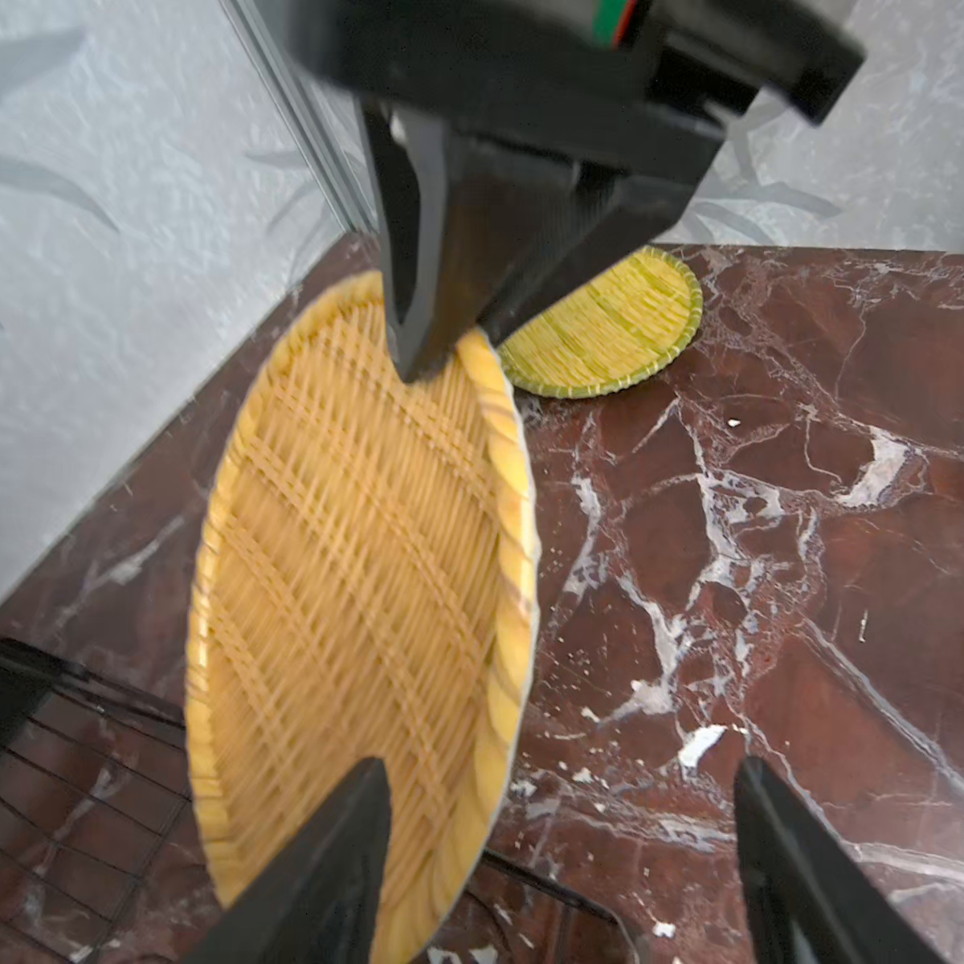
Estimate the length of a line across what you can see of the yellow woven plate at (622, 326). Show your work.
Physical size ≈ 16.7 cm
Edges: (527, 390), (695, 278)
Size in pixels = √((695 − 527)² + (390 − 278)²) = 202 px
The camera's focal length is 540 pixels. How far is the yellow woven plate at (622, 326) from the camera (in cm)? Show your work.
Depth = focal length × physical size / size in pixels = 540 × 16.7 / 202 = 44.6 cm
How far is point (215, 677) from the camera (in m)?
0.194
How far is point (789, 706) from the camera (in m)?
0.276
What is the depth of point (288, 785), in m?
0.161
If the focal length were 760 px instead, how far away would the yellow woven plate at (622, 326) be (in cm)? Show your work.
Depth = focal length × physical size / size in pixels = 760 × 16.7 / 202 = 62.8 cm
